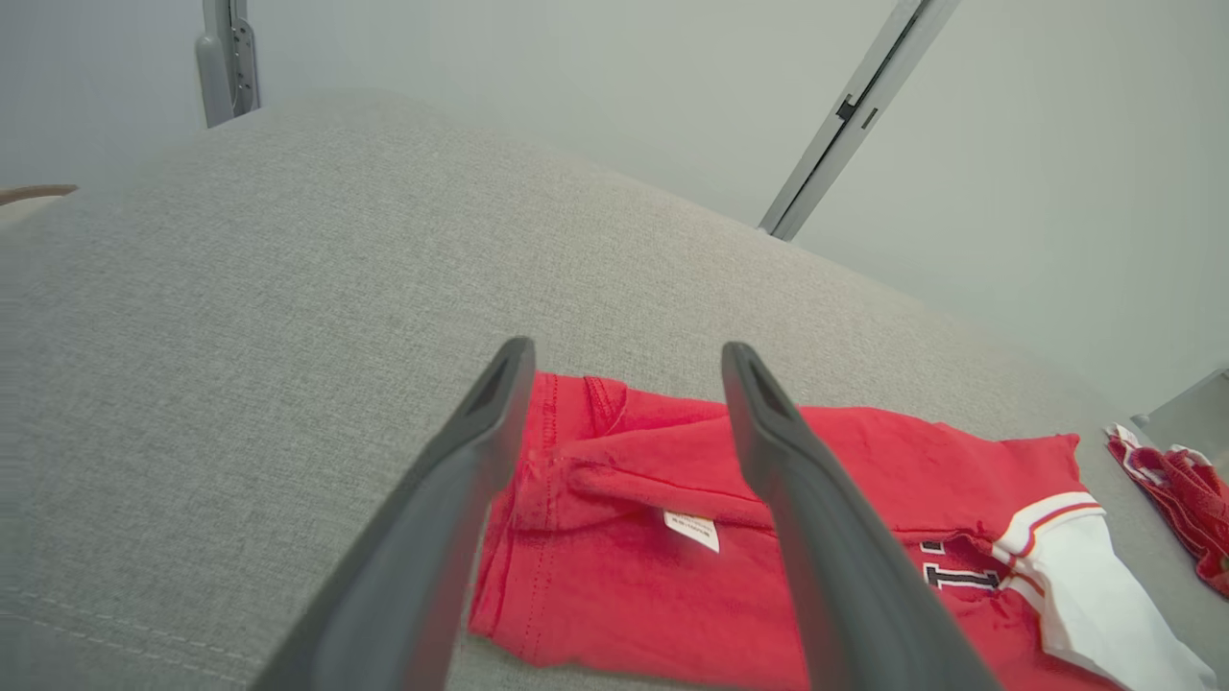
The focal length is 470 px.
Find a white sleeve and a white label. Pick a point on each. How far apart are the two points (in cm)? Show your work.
White sleeve: pixel (1107, 631), depth ≈ 24.2 cm
White label: pixel (685, 524), depth ≈ 19.9 cm
Gap across the image ≈ 26.2 cm
Depth gap = 24.2 - 19.9 = 4.3 cm
Total distance = √(gap across the image² + depth gap²) = √(26.2² + 4.3²) = 26.6 cm
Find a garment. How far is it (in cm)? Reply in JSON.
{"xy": [608, 593], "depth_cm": 19.1}
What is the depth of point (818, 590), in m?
0.061
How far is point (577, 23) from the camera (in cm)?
71.6
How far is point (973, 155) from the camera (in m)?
0.767
